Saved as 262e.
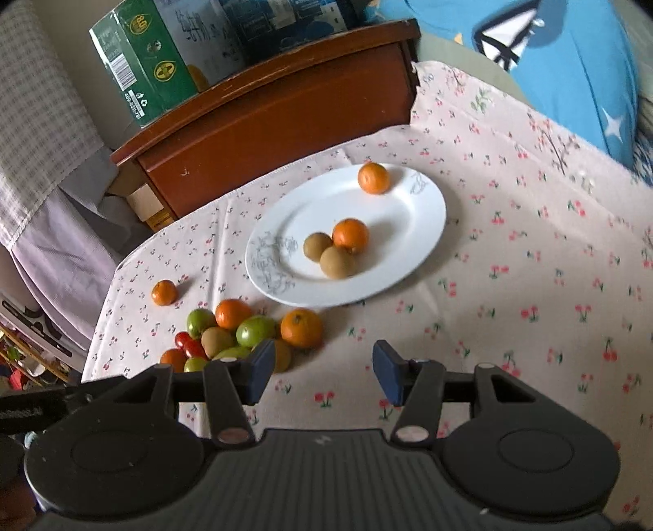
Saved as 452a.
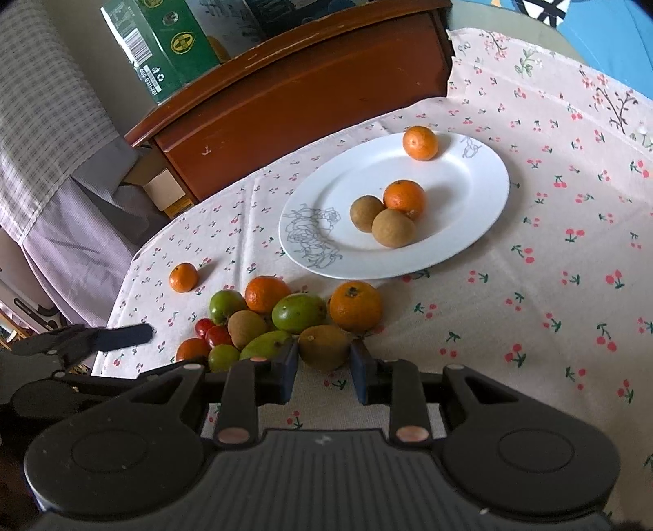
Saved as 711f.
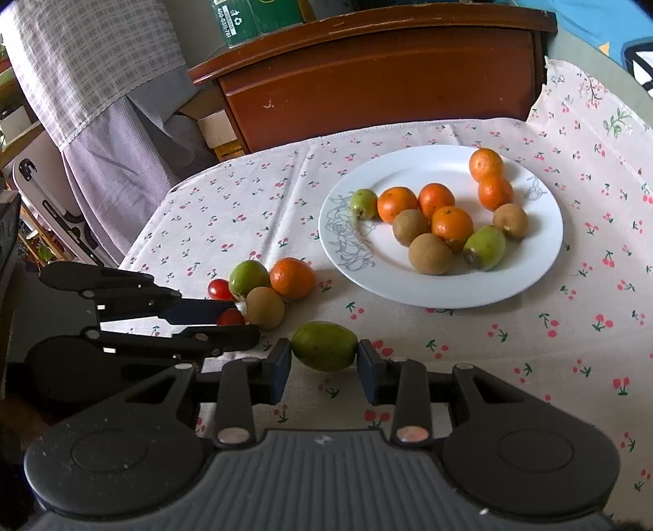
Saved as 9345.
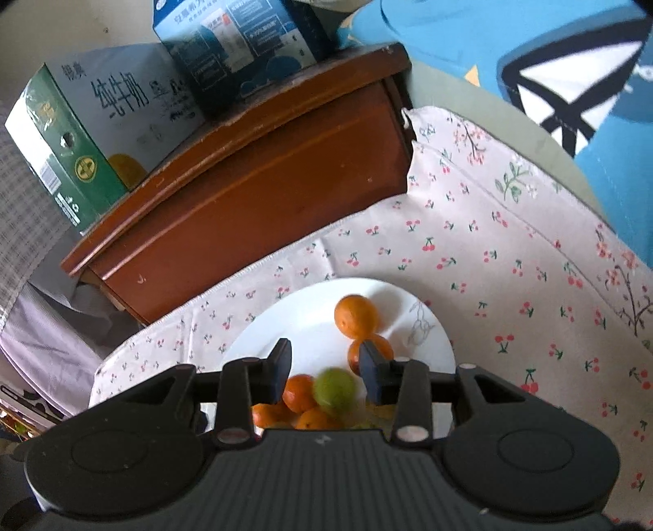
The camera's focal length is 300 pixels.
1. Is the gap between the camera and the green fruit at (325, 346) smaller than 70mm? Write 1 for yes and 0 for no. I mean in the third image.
0
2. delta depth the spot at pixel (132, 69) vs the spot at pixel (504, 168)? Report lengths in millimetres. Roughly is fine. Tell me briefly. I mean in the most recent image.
127mm farther.
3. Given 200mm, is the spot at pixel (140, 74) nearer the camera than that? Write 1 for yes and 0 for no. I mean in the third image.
0
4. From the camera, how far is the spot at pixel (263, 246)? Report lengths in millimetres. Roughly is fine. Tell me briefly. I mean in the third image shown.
Approximately 280mm.
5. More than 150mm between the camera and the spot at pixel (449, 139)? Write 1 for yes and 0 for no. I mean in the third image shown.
1
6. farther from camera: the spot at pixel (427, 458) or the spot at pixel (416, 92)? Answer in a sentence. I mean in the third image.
The spot at pixel (416, 92) lies farther out.
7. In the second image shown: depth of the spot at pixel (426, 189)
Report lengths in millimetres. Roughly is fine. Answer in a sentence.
I'd estimate 241mm.
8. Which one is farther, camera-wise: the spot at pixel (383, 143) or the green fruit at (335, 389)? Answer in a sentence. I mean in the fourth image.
I'd go with the spot at pixel (383, 143).
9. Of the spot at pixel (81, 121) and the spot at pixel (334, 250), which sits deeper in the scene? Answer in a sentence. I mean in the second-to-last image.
The spot at pixel (81, 121) is more distant.
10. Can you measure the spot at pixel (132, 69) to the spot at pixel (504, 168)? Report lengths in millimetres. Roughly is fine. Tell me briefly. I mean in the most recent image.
Looks like 473mm.
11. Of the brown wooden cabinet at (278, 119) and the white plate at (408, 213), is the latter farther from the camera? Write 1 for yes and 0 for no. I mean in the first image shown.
0
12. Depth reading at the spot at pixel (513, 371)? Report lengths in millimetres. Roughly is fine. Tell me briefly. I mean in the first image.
156mm.
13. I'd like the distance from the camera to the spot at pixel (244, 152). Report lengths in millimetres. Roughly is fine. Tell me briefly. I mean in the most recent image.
Estimated at 284mm.
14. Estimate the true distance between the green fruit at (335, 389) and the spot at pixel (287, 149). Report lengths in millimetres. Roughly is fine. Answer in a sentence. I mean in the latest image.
That's roughly 232mm.
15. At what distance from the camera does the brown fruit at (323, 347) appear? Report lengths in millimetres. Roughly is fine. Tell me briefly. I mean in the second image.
138mm from the camera.
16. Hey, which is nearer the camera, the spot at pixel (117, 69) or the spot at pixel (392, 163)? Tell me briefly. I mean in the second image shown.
Looks like the spot at pixel (392, 163).
